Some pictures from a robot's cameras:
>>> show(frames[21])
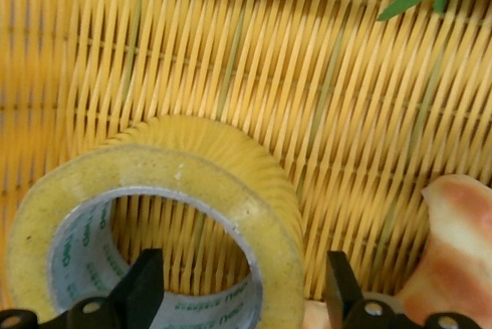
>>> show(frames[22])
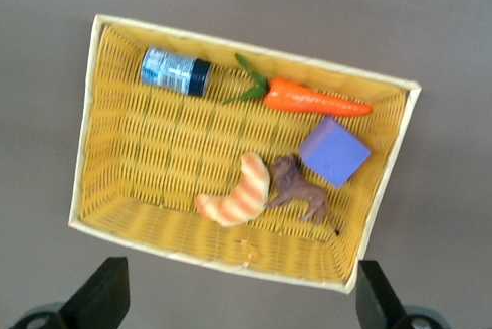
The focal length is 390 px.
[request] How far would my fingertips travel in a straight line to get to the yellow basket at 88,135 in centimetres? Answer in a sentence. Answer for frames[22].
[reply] The yellow basket at 88,135 is located 38.5 cm from the end effector's fingertips.
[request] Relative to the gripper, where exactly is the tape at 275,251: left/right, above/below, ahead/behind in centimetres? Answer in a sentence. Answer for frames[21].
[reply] For the jaws to reach the tape at 275,251, they need to travel 1.2 cm right, 2.0 cm up and 2.8 cm back.
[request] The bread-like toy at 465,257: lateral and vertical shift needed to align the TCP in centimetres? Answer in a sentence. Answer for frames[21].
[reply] Centering the claw on the bread-like toy at 465,257 means moving it 8.9 cm right and 0.7 cm up.
